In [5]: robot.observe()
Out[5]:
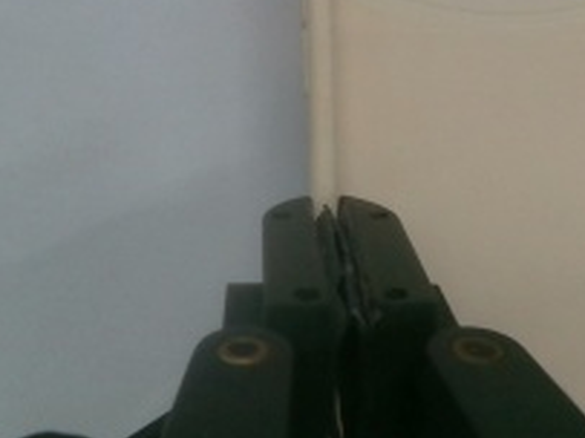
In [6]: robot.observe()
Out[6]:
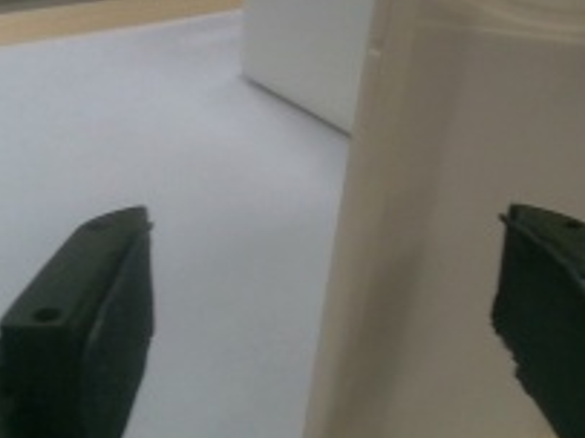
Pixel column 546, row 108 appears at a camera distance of 131 millimeters.
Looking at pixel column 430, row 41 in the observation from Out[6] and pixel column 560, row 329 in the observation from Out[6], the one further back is pixel column 430, row 41 in the observation from Out[6].
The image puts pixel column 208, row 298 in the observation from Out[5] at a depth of 124 millimeters.
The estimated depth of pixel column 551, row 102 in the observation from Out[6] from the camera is 131 millimeters.
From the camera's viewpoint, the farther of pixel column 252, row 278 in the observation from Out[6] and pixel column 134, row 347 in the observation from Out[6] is pixel column 252, row 278 in the observation from Out[6].
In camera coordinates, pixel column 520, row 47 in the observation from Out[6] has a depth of 124 millimeters.
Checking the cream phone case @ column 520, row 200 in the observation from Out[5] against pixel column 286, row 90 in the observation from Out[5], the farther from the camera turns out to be pixel column 286, row 90 in the observation from Out[5].
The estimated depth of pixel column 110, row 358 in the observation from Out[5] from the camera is 118 millimeters.
